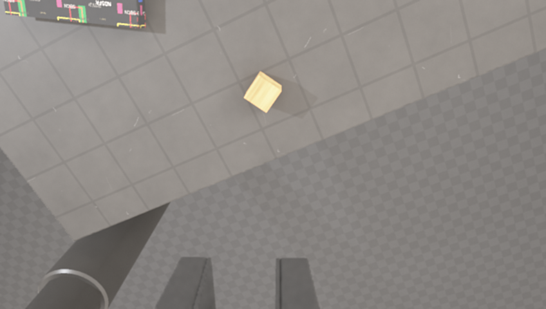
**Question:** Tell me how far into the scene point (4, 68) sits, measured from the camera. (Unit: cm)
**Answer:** Approx. 35.7cm

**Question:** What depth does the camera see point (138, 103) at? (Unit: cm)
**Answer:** Approx. 36.8cm

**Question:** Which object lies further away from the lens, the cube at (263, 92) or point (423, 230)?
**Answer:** Point (423, 230)

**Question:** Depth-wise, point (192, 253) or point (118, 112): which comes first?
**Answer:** Point (118, 112)

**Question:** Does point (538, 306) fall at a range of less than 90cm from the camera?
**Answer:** Nope

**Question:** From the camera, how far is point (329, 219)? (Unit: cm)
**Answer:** Approx. 132.8cm

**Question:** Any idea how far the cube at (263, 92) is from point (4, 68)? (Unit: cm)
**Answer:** Approx. 26.9cm

